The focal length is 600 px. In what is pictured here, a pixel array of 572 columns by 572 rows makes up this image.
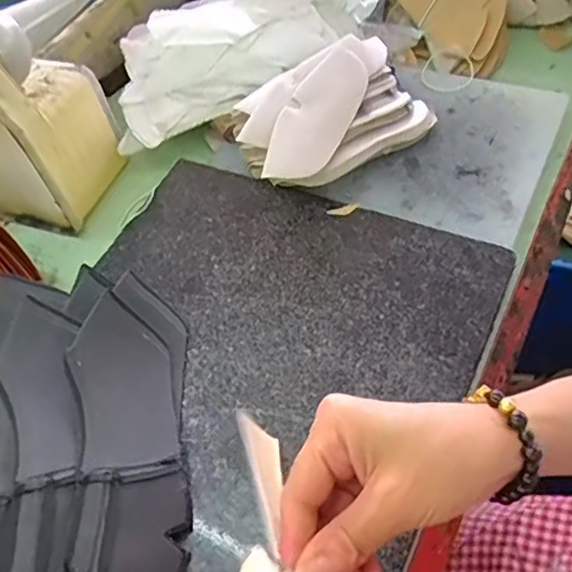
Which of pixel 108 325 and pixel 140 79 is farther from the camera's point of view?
pixel 140 79

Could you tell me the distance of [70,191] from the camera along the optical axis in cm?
57.3

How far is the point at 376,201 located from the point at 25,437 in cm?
33.9

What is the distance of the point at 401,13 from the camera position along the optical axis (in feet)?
2.227

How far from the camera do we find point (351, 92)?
0.549m

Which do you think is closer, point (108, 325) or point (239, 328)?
point (108, 325)

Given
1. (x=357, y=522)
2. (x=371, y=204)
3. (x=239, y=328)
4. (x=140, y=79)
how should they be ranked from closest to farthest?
1. (x=357, y=522)
2. (x=239, y=328)
3. (x=371, y=204)
4. (x=140, y=79)

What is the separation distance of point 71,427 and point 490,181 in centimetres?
39.4

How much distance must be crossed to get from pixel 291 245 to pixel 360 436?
0.898 feet

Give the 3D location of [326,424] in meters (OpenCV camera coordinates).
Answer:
(0.018, 0.062, 0.269)

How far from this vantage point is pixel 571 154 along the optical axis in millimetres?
564

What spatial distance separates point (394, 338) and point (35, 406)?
256 millimetres

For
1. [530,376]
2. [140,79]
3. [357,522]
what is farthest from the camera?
[530,376]

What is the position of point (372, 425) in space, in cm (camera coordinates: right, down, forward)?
(3.8, 6.1, 26.1)

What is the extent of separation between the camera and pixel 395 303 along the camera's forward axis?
0.465m

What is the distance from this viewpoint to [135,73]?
65.9 cm

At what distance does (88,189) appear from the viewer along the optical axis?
1.975ft

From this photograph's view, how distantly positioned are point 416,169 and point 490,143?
7.6cm

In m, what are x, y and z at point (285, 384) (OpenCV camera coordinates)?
(0.000, 0.073, 0.441)

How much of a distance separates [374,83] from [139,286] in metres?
0.289

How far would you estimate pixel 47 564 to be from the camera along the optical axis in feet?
1.134

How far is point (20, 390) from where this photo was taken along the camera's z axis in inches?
15.75

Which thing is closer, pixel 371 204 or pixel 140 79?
pixel 371 204
